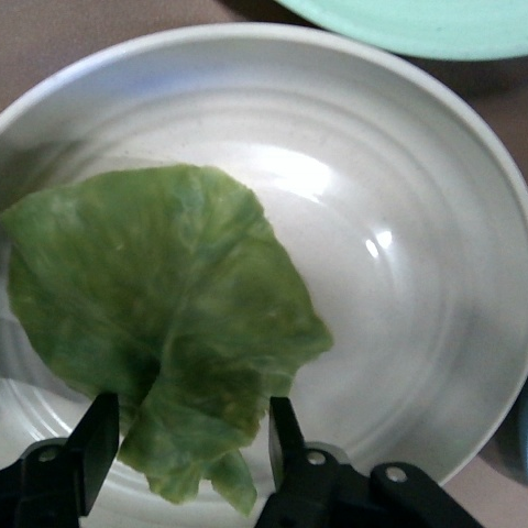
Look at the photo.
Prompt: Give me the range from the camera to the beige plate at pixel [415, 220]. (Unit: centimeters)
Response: 14.2 cm

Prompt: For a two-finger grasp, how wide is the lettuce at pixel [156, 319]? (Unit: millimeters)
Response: 85 mm

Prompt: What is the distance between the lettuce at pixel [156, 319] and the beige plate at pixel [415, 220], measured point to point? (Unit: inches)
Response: 3.6 in

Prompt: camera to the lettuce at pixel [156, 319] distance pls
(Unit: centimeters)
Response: 13.5 cm

